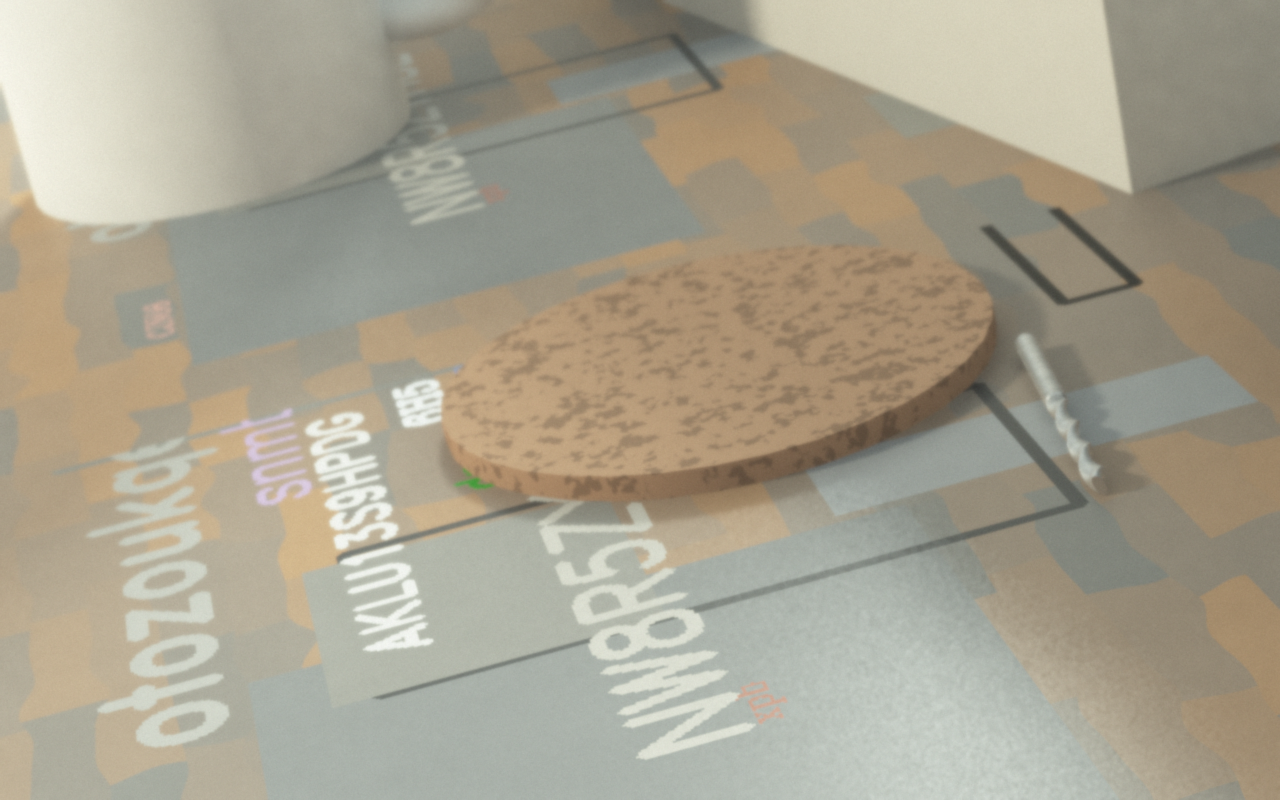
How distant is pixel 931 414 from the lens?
45.2 cm

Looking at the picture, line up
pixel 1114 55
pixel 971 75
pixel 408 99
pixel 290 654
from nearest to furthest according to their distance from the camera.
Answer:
pixel 290 654 → pixel 1114 55 → pixel 971 75 → pixel 408 99

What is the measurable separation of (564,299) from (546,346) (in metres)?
0.03

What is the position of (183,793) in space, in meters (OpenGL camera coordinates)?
(-0.057, -0.049, -0.391)

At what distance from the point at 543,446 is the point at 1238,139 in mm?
141

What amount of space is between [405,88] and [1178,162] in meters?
0.19

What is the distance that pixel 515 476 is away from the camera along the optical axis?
45.5 centimetres

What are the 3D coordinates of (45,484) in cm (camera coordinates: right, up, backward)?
(-9.5, -1.4, -49.9)

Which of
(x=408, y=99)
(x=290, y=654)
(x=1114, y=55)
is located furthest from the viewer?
(x=408, y=99)

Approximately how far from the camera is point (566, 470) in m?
0.45

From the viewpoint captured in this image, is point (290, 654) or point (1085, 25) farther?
point (1085, 25)

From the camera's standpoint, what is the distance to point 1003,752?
0.36 meters

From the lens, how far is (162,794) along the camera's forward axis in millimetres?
392

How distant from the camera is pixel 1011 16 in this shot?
53.9cm

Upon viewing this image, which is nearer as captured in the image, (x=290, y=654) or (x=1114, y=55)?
(x=290, y=654)

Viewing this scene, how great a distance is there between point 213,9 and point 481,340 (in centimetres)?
12.2

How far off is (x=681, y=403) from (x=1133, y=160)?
10.1cm

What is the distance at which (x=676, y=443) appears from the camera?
0.45m

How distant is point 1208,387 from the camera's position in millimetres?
441

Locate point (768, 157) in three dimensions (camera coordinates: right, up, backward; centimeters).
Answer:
(2.4, 4.5, -57.7)

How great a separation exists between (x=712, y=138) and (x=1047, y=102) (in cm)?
8.0

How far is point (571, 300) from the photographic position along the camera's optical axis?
515 mm
